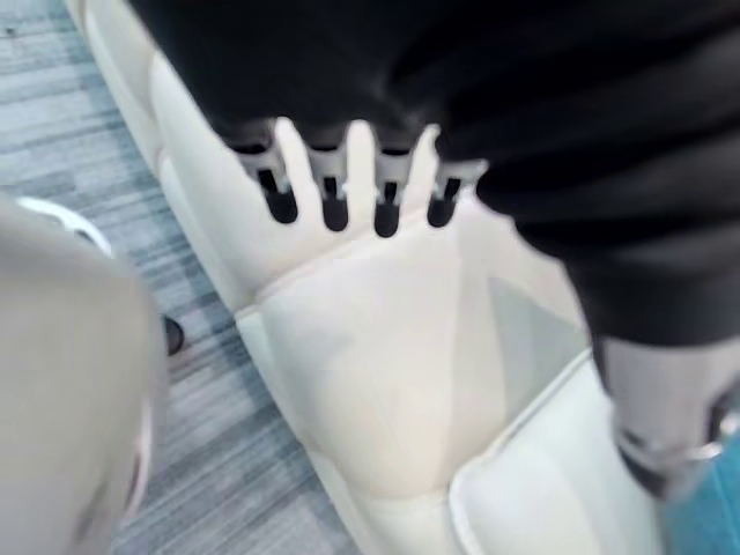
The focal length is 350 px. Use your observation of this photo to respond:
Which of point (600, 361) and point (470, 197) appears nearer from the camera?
point (600, 361)

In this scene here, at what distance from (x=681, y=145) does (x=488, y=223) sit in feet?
1.051

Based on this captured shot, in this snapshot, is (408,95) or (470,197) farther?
(470,197)

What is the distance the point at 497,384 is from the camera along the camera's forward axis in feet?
1.056

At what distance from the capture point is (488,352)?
1.076 feet

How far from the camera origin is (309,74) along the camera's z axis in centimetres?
6.2

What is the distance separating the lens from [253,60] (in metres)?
0.061

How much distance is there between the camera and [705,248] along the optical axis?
4.4cm

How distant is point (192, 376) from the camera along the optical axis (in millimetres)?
573

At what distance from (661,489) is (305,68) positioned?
10.2 centimetres

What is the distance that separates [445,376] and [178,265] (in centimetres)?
49.7

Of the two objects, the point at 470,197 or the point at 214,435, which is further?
the point at 214,435

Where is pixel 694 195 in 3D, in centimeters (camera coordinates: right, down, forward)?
(3.9, -1.1, 4.3)

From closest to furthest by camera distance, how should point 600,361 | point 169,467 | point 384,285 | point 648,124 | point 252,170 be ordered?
1. point 648,124
2. point 600,361
3. point 252,170
4. point 384,285
5. point 169,467

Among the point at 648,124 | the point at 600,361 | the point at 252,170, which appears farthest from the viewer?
the point at 252,170

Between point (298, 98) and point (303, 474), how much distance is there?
0.678m

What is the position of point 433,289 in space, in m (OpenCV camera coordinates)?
(0.047, 0.001, 0.309)

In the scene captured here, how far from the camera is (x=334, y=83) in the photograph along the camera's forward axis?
0.063 meters

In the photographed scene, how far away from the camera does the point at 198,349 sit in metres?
0.581

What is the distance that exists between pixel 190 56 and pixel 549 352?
1.267ft

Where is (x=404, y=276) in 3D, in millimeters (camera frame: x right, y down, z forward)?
(21, -10, 297)

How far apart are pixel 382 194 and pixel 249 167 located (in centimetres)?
5.5

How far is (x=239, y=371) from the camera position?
1.979ft
